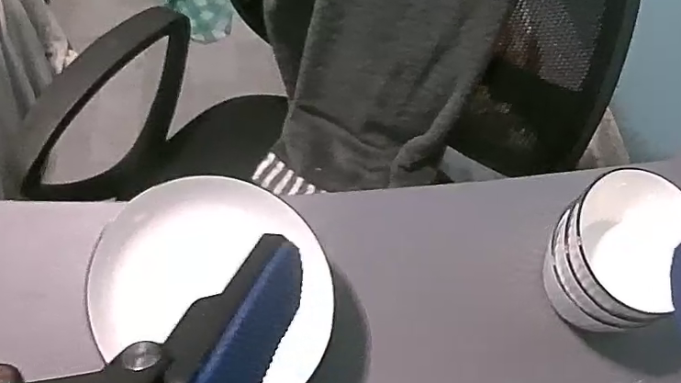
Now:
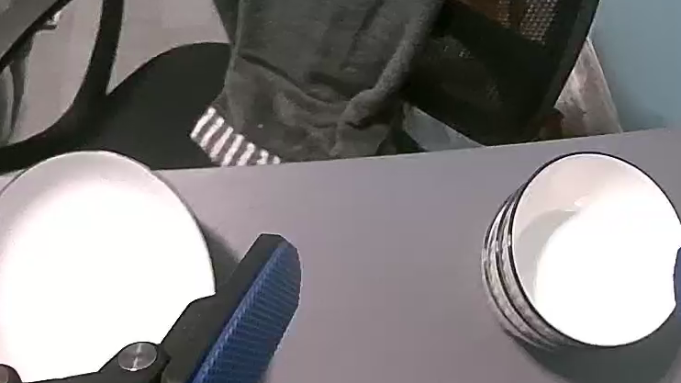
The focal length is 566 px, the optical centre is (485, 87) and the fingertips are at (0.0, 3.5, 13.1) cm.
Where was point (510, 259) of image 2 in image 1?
[582, 256]
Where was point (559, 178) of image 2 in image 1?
[607, 190]
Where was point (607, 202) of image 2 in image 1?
[645, 209]
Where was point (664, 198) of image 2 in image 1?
out of view
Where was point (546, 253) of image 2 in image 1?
[595, 255]
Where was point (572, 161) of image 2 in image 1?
[617, 175]
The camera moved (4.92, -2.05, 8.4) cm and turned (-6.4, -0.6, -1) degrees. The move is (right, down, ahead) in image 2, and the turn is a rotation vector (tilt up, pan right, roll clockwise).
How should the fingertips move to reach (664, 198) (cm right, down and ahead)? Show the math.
Match in image 1: out of view, so can't triangulate
Depth ≈ 31.9 cm
Right of the camera ≈ 10.7 cm
Down from the camera ≈ 6.6 cm
From the fingertips = (right, down, depth) - fingertips = (10.7, 6.6, 31.9) - (0.0, 3.5, 13.1) = (10.7, 3.1, 18.8) cm
If I closed now, would that point be between the fingertips? no
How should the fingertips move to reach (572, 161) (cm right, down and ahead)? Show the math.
Match in image 1: (617, 175)
Lens distortion: too large to triangulate
Depth ≈ 31.7 cm
Right of the camera = (x - centre x) · depth / focal length = (572 - 485) · 31.7 / 566 = 4.9 cm
Down from the camera = (y - centre y) · depth / focal length = (161 - 87) · 31.7 / 566 = 4.1 cm
From the fingertips = (right, down, depth) - fingertips = (4.9, 4.1, 31.7) - (0.0, 3.5, 13.1) = (4.9, 0.6, 18.6) cm
If I closed now, would that point be between the fingertips? no
